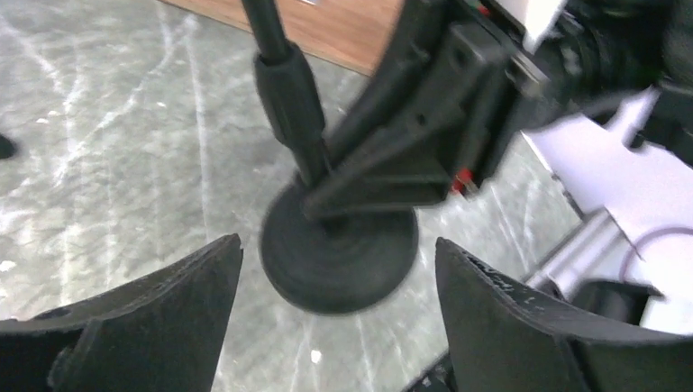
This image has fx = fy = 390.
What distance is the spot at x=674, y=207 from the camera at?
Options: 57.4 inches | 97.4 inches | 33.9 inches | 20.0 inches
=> 20.0 inches
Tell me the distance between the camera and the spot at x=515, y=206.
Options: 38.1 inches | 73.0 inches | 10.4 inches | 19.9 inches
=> 19.9 inches
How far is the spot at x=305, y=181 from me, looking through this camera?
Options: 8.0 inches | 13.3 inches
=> 8.0 inches
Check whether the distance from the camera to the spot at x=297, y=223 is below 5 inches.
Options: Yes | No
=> No
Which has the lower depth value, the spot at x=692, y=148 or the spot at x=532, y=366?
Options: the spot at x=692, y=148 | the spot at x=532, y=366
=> the spot at x=532, y=366
